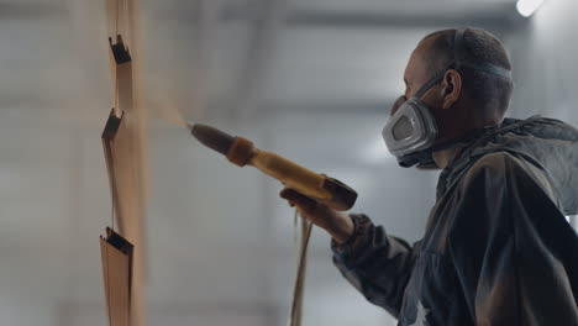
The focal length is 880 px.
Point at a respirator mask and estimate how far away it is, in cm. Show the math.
Location: (421, 120)
Opposite edges: (397, 158), (464, 29)
Size in pixels = sqrt((464 - 397)^2 + (158 - 29)^2) = 145 px
True size: about 27.5 cm
Depth = focal length * true size / size in pixels = 880 * 27.5 / 145 = 166.9 cm
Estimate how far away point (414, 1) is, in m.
2.16
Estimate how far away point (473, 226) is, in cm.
144.1
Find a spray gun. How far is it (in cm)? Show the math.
Location: (277, 167)
Opposite edges: (188, 126), (353, 203)
Size in pixels = sqrt((353 - 188)^2 + (203 - 126)^2) = 182 px
True size: about 31.0 cm
Depth = focal length * true size / size in pixels = 880 * 31.0 / 182 = 149.9 cm
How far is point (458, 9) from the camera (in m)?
2.19
